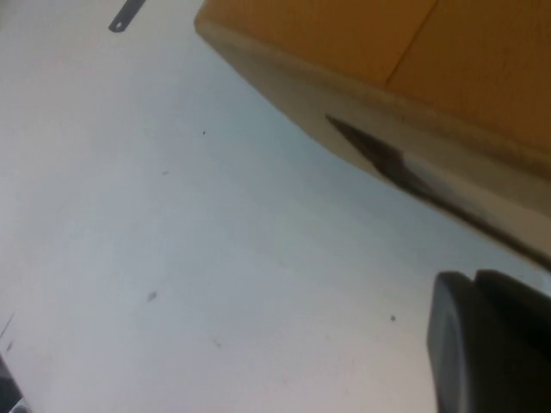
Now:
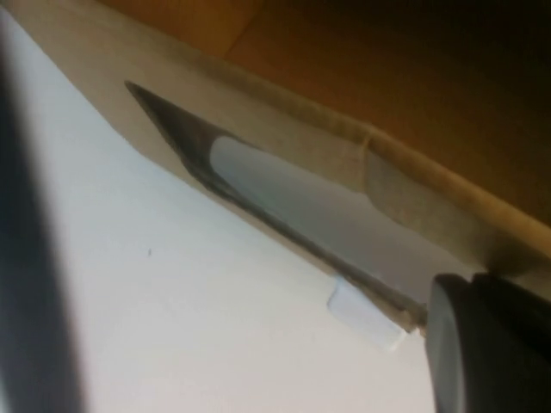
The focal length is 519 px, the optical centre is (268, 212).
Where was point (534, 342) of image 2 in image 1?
on the gripper
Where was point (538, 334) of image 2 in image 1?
on the gripper
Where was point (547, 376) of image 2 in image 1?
on the gripper
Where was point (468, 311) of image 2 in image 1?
on the gripper
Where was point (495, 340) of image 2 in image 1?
on the gripper
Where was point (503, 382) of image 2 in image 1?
on the gripper
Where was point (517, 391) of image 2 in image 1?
on the gripper
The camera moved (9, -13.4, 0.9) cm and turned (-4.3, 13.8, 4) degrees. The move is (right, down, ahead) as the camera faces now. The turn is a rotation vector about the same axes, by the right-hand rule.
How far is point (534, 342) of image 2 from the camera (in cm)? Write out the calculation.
Same point in image 1: it moves with the camera, so can't triangulate
Depth by eye ~ 8.5 cm
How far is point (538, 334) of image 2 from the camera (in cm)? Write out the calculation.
Same point in image 1: it moves with the camera, so can't triangulate
Depth by eye ~ 8.8 cm
